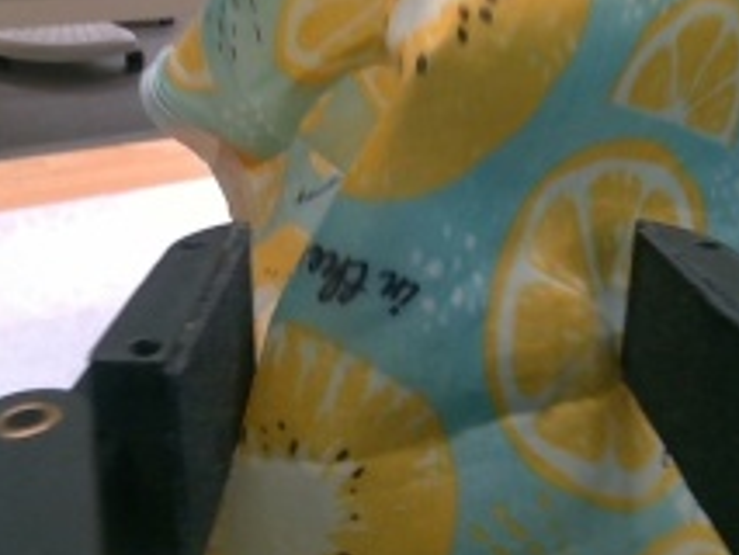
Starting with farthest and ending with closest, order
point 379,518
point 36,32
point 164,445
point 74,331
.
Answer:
1. point 36,32
2. point 74,331
3. point 379,518
4. point 164,445

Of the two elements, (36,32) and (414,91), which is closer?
(414,91)

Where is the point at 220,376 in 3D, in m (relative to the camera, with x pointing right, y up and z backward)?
(-0.017, -0.011, -0.085)

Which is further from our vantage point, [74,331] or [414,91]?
[74,331]

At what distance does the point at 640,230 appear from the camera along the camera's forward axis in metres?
0.10

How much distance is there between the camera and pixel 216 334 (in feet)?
0.27

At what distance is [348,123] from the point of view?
105mm

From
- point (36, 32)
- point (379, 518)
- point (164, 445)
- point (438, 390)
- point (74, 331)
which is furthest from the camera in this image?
point (36, 32)

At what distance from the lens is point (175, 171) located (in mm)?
541

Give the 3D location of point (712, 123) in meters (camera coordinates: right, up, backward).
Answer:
(0.051, 0.023, -0.112)

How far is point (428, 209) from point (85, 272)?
0.38 meters

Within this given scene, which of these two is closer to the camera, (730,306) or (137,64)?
(730,306)

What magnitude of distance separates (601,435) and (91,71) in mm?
2045

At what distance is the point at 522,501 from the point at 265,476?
0.150 feet

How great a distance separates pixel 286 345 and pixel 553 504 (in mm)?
57

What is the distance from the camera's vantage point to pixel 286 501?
9.6cm

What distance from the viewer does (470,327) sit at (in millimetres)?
114

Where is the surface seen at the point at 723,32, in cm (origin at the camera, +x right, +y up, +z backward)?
(4.9, 3.4, -10.2)

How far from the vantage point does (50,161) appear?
544 mm

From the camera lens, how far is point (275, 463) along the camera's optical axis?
3.76 inches

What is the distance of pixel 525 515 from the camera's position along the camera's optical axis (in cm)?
12.1

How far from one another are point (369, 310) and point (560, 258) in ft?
0.09
